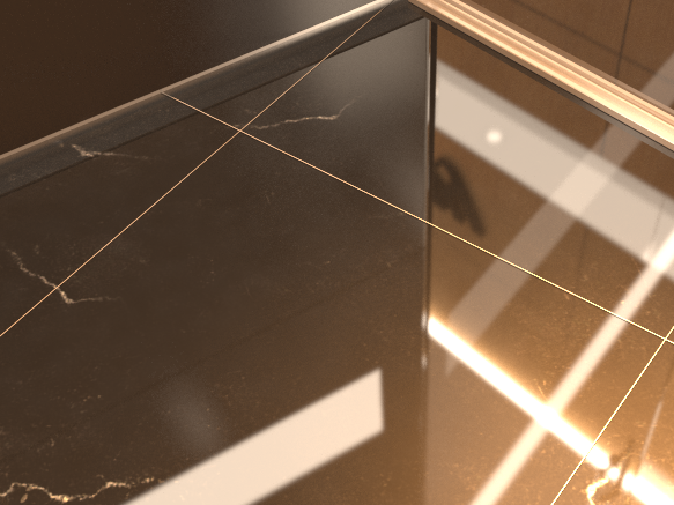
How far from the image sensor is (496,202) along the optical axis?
6.81 feet

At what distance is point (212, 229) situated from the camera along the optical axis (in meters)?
2.07

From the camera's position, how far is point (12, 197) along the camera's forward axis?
2.16m

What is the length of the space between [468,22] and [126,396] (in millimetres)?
1251

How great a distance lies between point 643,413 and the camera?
173 cm

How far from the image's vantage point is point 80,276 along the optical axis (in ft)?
6.56

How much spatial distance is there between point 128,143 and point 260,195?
0.35 meters

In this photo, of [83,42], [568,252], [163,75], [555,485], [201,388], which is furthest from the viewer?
[163,75]

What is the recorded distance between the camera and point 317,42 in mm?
2463

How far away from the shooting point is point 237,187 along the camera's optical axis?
2.14 metres

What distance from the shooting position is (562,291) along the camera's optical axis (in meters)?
1.91

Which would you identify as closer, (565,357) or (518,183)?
(565,357)

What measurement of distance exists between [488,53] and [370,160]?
44 cm

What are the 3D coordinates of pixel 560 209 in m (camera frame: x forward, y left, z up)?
(2.05, -0.44, 0.08)

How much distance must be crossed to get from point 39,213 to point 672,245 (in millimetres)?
1270

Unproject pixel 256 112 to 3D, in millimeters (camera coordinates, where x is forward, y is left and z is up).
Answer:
(2302, 182, 314)

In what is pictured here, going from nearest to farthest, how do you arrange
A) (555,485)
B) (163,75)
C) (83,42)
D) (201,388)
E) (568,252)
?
(555,485) → (201,388) → (568,252) → (83,42) → (163,75)

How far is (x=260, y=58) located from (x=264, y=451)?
1.07m

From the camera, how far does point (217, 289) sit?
1.96m

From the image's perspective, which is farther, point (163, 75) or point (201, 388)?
point (163, 75)

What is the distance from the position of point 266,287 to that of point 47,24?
69cm

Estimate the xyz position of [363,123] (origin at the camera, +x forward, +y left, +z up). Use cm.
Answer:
(226, -6, 28)

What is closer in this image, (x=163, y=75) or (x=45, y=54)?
(x=45, y=54)
